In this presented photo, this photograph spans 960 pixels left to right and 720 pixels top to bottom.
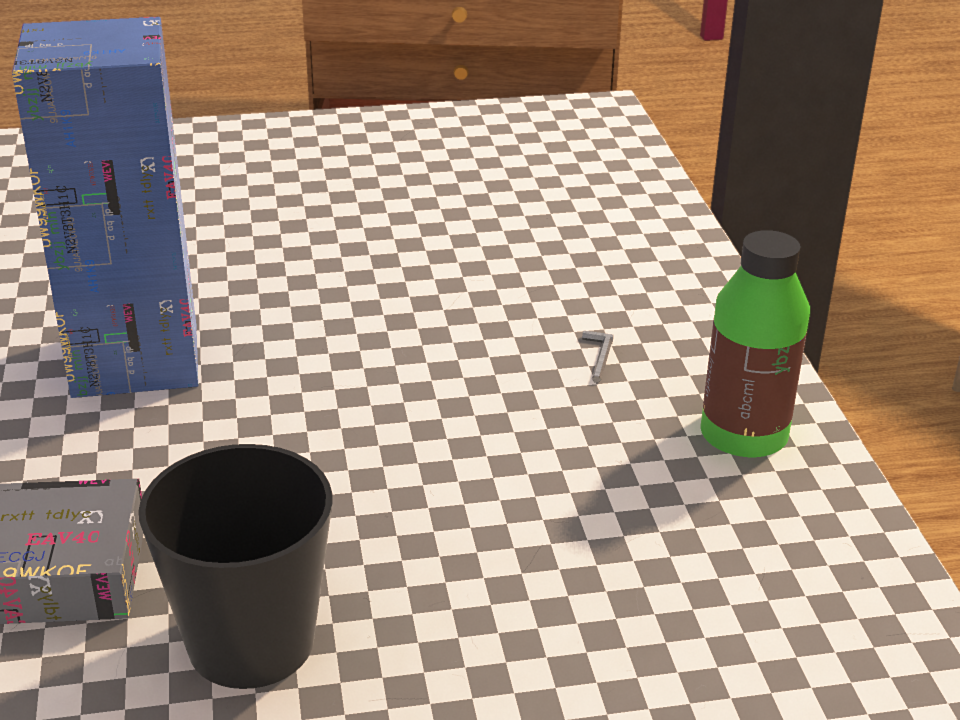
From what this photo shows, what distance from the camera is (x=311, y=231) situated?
1024mm

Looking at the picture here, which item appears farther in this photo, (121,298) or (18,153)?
(18,153)

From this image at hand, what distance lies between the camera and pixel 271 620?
0.64 m

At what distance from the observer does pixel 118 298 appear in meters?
0.82

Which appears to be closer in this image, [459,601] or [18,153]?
[459,601]

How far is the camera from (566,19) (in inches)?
101.16

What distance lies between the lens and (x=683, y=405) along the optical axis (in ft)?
2.80

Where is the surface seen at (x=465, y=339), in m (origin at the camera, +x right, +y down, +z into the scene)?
(-0.009, -0.013, 0.910)

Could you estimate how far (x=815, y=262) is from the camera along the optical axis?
2.28 meters

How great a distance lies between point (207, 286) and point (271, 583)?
38.1cm

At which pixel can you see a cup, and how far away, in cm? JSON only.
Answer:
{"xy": [234, 523], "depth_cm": 69.0}

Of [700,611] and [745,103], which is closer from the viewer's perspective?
[700,611]

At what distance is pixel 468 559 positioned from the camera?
0.74 m

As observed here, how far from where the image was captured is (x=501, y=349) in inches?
35.49

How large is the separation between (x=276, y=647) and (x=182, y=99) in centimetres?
295.3

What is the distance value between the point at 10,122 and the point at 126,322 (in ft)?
8.83

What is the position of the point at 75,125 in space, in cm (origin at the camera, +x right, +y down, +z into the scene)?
(-21.4, -12.4, 75.8)

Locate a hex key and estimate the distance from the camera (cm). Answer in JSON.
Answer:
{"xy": [602, 353], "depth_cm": 89.0}

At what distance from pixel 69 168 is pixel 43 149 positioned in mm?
17
